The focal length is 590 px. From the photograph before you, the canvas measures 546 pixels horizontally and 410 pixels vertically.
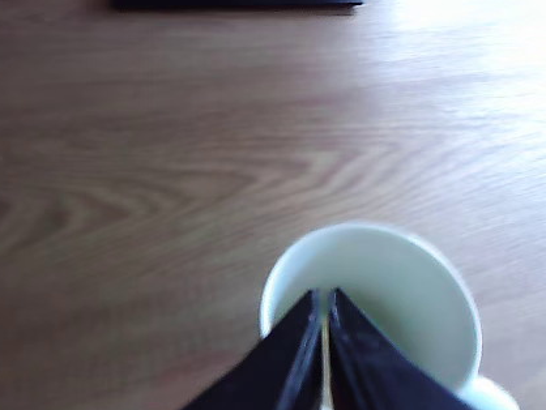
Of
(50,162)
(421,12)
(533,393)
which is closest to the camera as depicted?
(533,393)

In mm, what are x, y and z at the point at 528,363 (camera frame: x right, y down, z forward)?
(124, 77, 289)

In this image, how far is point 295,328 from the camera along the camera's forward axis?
11.1cm

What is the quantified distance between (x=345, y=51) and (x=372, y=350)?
0.318 m

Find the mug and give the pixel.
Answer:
(401, 297)

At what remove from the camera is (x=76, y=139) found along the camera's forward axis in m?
0.329

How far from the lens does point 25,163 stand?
0.317 metres

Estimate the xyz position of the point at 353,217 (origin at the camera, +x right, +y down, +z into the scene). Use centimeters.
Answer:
(4.4, 0.7, 32.2)

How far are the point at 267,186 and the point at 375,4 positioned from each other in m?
0.181

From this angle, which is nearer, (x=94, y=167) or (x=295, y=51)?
(x=94, y=167)

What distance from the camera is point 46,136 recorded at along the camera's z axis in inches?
12.92

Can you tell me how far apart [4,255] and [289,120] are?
16.9cm

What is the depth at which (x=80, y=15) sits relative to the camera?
380 mm

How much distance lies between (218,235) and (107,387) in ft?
0.288

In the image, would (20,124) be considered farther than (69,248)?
Yes

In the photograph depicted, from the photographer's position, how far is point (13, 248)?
0.292 metres

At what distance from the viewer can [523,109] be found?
14.95 inches

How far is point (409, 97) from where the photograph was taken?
1.228 ft
